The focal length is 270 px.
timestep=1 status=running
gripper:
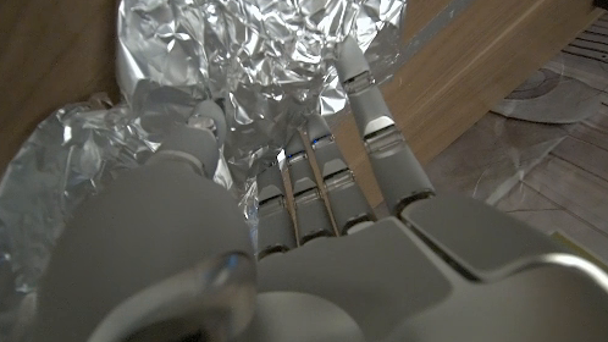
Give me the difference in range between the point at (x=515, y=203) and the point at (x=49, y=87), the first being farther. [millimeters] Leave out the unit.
281
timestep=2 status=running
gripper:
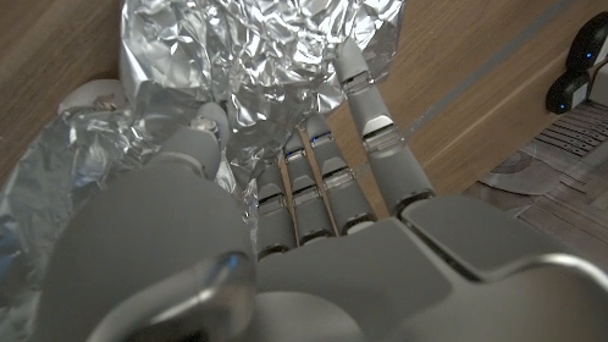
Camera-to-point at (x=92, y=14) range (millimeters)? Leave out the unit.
191
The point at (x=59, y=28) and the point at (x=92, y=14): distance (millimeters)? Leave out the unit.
26
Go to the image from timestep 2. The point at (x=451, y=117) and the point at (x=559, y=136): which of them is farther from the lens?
point at (x=559, y=136)
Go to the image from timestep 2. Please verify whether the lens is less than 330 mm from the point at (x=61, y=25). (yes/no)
Yes
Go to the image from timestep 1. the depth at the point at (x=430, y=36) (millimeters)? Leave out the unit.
252
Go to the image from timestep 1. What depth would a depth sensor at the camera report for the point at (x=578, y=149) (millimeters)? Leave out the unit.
392
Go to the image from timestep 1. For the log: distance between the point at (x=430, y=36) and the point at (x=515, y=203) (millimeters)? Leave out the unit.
271
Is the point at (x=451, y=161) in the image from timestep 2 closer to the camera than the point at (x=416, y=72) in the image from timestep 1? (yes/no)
No
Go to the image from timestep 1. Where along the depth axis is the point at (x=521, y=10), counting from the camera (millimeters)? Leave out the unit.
313
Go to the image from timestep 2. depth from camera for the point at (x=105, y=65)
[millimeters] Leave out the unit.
212
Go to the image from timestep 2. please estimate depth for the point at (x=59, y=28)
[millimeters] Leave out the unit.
188
